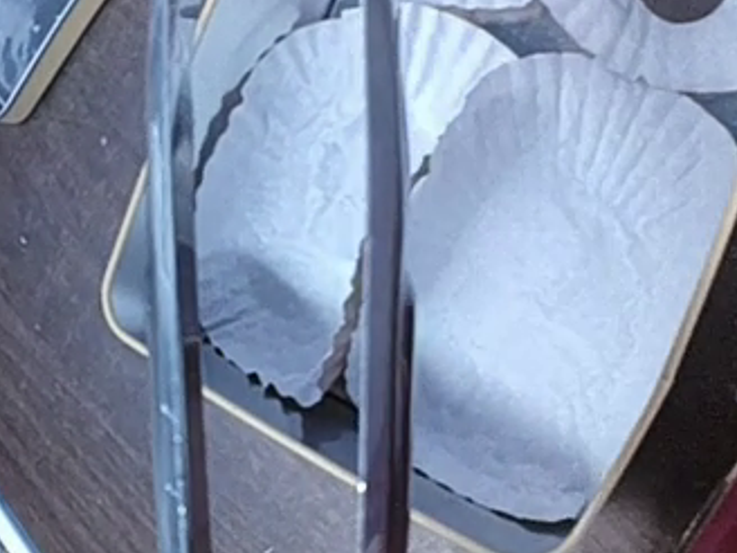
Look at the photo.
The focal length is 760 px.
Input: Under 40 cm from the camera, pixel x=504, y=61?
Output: yep
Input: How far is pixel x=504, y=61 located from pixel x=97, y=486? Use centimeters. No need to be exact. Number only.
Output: 17
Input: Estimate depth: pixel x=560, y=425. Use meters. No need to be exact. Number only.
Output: 0.17
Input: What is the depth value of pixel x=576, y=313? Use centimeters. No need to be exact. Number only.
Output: 17
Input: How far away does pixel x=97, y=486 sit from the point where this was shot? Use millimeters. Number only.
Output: 226
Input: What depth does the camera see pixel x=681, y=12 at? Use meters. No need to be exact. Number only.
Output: 0.16
